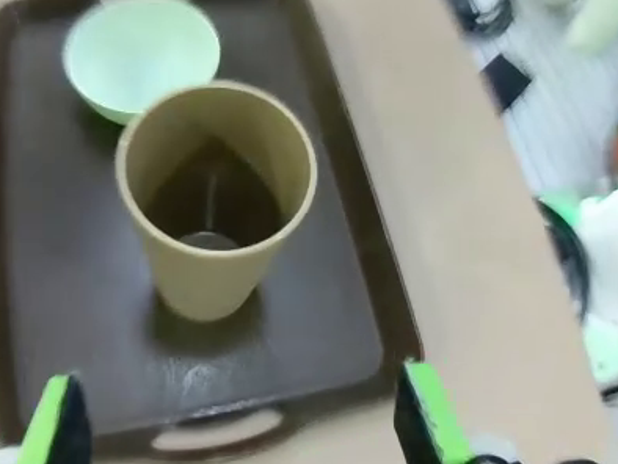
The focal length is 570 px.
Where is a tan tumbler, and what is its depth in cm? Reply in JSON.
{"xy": [215, 165], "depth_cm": 32.0}
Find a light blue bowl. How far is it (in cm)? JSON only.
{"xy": [134, 49], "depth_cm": 40.8}
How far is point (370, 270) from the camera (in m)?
0.410
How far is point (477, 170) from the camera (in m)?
0.474
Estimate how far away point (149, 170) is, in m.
0.284
